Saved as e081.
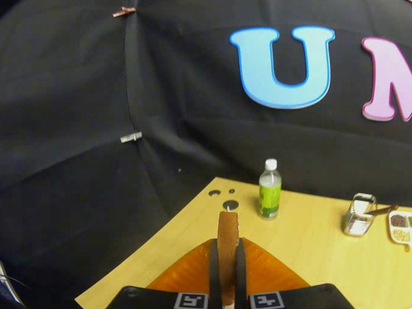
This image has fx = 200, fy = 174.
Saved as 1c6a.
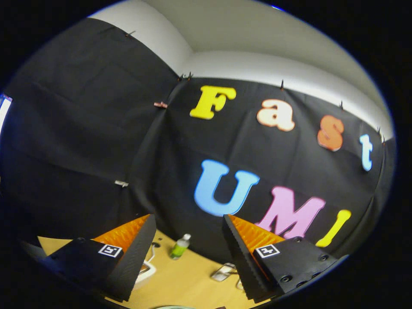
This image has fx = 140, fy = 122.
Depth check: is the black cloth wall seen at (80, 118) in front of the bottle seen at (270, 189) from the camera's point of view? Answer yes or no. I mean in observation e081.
No

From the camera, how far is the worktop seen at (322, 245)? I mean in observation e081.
41.0 cm

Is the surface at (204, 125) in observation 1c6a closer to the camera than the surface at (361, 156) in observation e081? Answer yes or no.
No

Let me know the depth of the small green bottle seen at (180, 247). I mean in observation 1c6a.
50.2 cm

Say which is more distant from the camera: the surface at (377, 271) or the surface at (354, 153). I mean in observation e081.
The surface at (354, 153)

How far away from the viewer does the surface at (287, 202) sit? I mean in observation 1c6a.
59.7 cm

